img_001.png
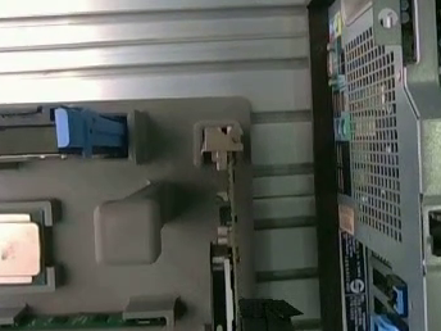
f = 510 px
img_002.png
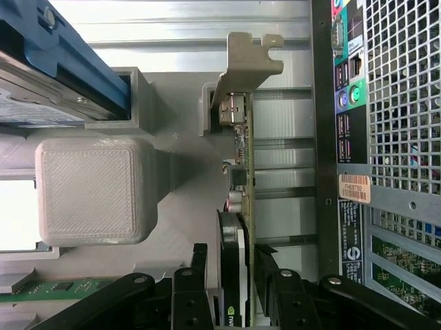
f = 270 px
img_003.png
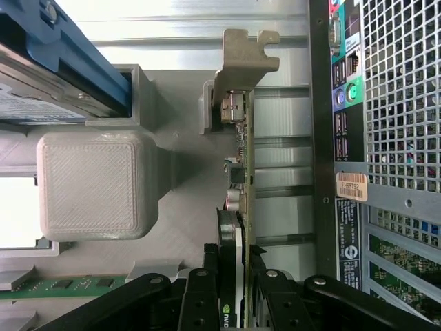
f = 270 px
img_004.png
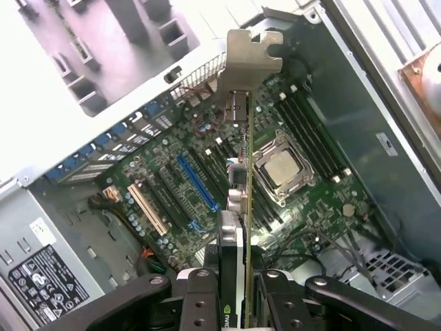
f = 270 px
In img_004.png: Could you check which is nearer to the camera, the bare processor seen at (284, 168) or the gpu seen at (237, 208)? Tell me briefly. Looks like the gpu.
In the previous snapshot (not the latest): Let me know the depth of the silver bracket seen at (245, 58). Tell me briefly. Roughly 3.6 inches.
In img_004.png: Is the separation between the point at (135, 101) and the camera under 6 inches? No
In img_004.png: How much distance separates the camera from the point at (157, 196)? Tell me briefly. Looks like 15.5 inches.
